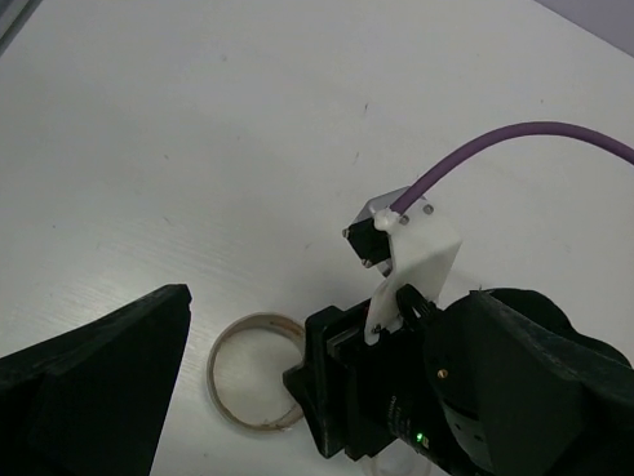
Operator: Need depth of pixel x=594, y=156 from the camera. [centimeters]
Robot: Around 57.0 cm.
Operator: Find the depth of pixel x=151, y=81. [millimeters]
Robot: Maybe 450 mm.
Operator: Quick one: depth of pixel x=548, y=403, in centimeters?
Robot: 8.5 cm from the camera.
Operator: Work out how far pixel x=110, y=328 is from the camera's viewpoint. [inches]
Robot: Somewhere near 4.3 in.
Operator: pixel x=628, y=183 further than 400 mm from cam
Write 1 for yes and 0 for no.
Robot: 1
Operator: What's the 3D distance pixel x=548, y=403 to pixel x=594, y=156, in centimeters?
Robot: Roughly 57.5 cm.
